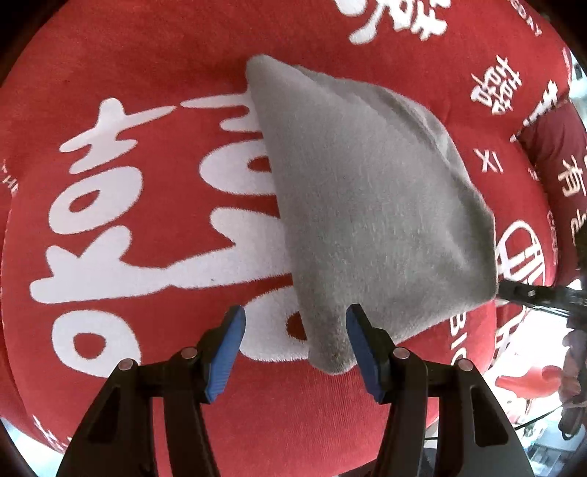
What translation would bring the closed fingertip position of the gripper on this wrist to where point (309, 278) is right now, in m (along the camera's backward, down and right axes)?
(-0.010, -0.017, 0.010)

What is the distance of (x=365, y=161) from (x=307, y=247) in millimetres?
82

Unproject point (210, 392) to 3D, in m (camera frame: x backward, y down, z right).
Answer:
(-0.064, 0.050, -0.029)

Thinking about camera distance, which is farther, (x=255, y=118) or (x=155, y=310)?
(x=255, y=118)

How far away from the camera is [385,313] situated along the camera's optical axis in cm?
14.0

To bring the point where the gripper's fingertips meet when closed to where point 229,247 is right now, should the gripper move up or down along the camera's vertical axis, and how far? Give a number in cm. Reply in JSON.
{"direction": "up", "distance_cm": 3.7}

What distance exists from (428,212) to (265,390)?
19.3cm

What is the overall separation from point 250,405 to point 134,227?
168mm

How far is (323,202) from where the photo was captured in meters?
0.152

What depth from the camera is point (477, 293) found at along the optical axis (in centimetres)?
15.7

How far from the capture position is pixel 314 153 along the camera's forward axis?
0.517 feet

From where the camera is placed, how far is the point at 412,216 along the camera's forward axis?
6.29 inches

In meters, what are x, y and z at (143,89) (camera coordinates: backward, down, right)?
(-0.180, -0.202, -0.191)

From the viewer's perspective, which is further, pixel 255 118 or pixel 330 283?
pixel 255 118

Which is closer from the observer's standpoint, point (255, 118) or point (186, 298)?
point (186, 298)

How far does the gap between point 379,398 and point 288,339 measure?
105mm

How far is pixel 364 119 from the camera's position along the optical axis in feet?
0.561

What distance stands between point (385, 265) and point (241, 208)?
0.116 m

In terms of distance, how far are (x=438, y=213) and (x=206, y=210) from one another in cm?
19.5

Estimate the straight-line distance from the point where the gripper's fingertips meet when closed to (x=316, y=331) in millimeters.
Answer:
20

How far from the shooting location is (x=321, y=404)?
0.153 metres

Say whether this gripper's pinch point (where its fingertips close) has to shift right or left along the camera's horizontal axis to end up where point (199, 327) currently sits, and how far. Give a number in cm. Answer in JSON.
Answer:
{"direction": "left", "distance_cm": 6.9}

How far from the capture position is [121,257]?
14.2 cm

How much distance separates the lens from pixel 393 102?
18.5cm

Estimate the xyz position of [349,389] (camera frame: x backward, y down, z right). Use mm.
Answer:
(-161, 117, 46)
